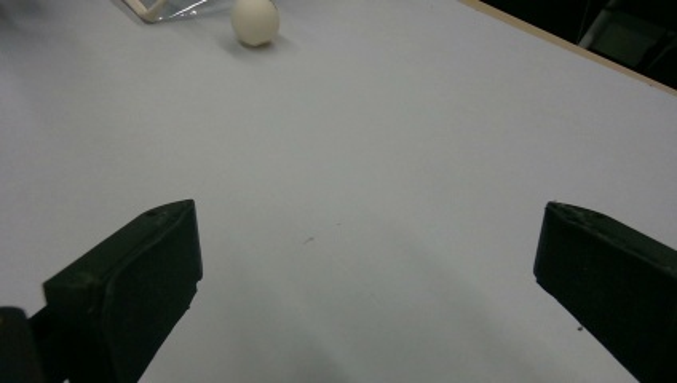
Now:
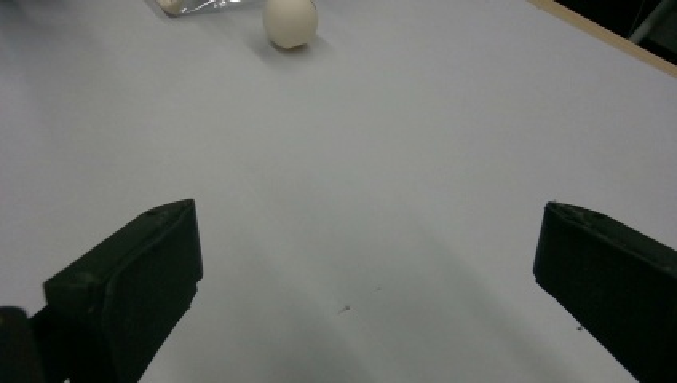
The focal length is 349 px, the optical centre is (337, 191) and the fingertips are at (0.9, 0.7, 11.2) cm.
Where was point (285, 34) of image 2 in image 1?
[251, 32]
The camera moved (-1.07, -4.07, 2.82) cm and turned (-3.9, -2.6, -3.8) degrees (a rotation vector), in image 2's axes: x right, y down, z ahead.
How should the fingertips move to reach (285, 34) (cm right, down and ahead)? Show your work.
In image 1: (251, 32)
Lens distortion: small
With the camera's turn undone = (251, 32) rotated by (3.9, 2.6, 3.8) degrees = (277, -1)
Disparity in y = -1 - 34 = -35 px
Pixels from centre = -1 - 191 = -192 px
Depth = (focal length * move down - pixels from centre * move ahead) / disparity = (349 * (-4.07) - (-192) * 2.82) / (-35) = (-1420.43 - (-541.44)) / (-35) = -878.99 / (-35) = 25.1 cm
Right of the camera = (x - centre x) * depth / focal length = (285 - 337) * 25.1 / 349 = -3.7 cm
Down from the camera = (y - centre y) * depth / focal length = (34 - 191) * 25.1 / 349 = -11.3 cm
Offset = (right, down, depth) - fingertips = (-3.7, -11.3, 25.1) - (0.9, 0.7, 11.2) = (-4.6, -12.0, 13.9) cm
Would the fingertips close on that exact spot? no
